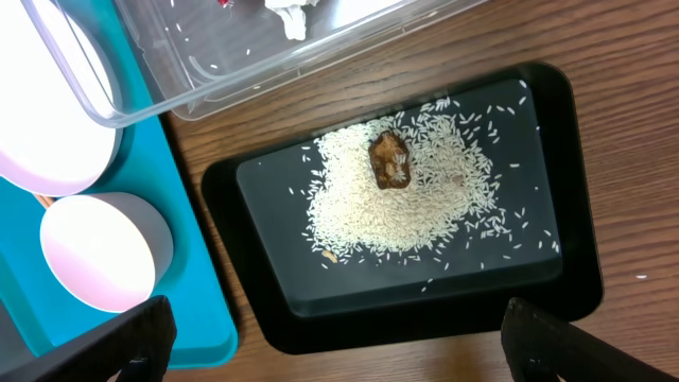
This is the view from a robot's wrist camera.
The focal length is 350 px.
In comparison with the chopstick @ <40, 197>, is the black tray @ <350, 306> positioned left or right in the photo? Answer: right
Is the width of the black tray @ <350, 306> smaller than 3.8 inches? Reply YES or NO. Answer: NO
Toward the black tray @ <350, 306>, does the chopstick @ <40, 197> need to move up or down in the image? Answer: down
